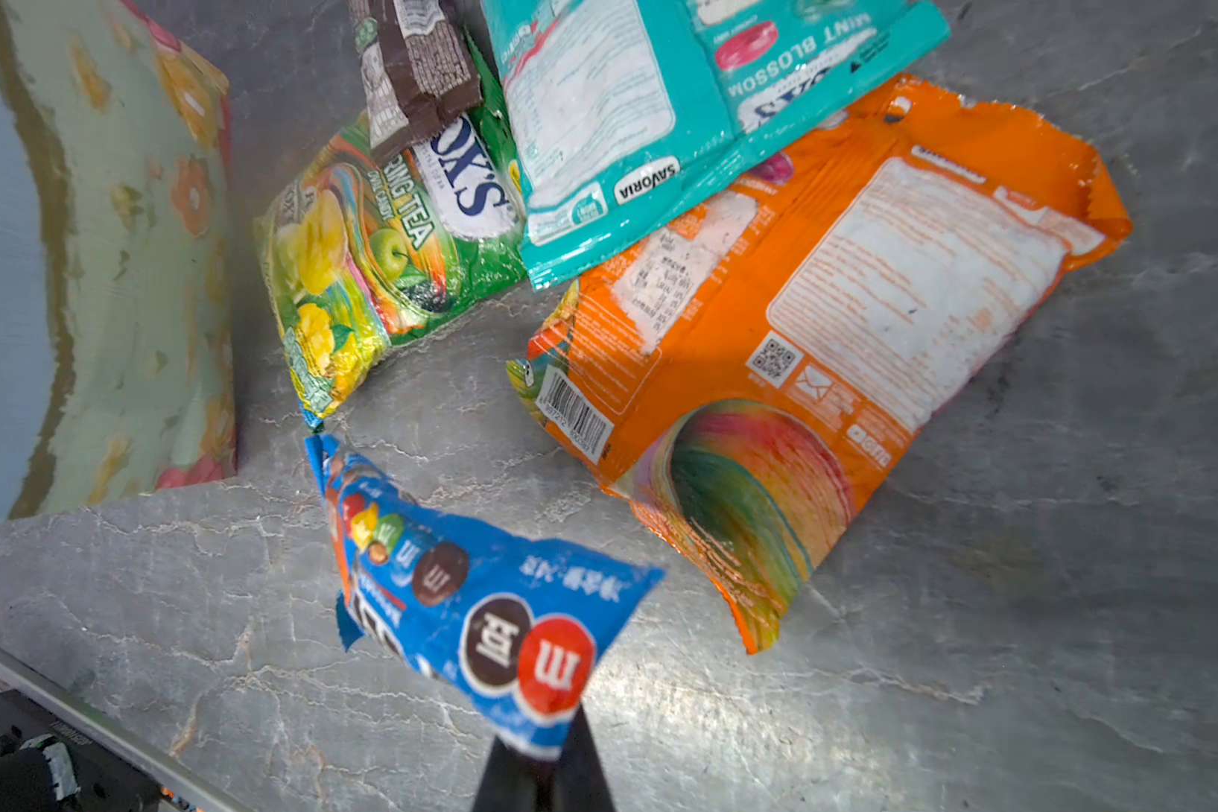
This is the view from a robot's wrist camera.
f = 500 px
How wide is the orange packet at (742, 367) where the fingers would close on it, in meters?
The orange packet at (742, 367) is approximately 0.090 m in width.
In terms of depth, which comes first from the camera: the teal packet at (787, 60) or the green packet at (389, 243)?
Of the teal packet at (787, 60) and the green packet at (389, 243), the shallower in depth is the teal packet.
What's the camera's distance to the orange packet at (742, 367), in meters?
Seen from the camera, the orange packet at (742, 367) lies at a depth of 0.152 m.
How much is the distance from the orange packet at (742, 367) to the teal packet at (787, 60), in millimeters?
The distance separating the orange packet at (742, 367) and the teal packet at (787, 60) is roughly 89 mm.
